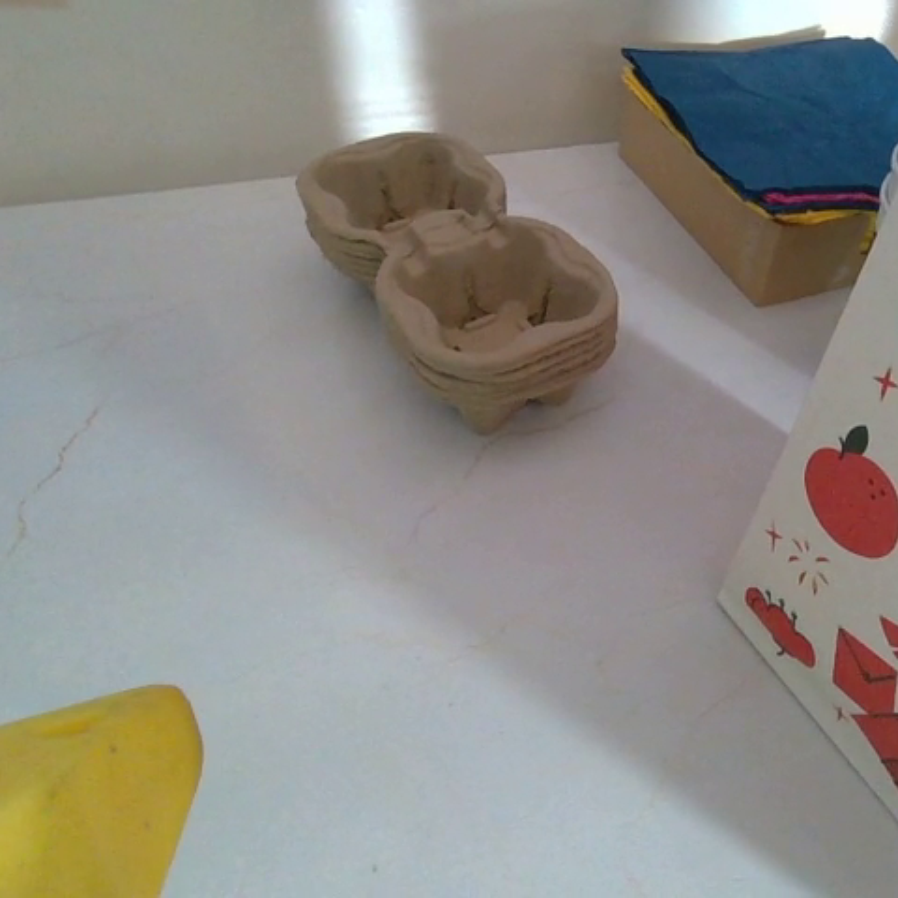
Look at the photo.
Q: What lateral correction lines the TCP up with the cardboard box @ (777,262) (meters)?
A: I'd say 0.129 m to the right.
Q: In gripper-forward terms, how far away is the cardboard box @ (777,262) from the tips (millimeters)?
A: About 369 mm, forward only.
